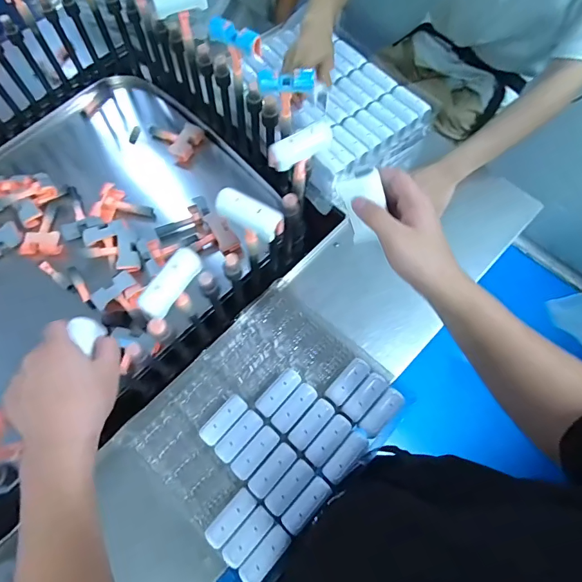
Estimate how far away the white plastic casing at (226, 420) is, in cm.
55.8
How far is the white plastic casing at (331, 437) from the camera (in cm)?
55.2
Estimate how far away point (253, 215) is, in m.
0.426
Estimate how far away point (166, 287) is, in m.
0.403
